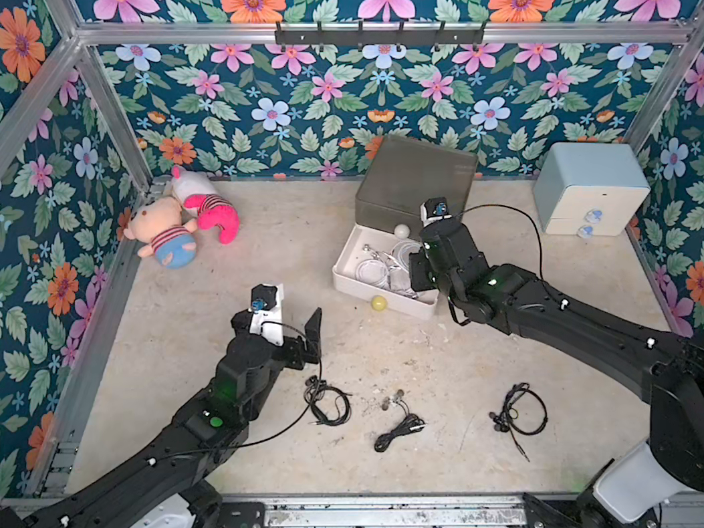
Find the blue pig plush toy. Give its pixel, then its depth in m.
(157, 220), 1.052 m
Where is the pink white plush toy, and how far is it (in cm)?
(198, 195), 106.2 cm
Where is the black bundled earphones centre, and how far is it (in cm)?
(411, 422), 84.9 cm
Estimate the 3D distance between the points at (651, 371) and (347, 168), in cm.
88.1
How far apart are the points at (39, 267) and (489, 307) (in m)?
0.790
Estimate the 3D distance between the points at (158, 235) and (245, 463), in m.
0.488
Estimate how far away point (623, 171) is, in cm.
102.3
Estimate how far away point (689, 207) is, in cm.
99.1
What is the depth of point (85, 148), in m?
1.033
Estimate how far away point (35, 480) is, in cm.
84.9
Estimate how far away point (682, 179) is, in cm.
101.4
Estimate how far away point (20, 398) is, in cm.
83.1
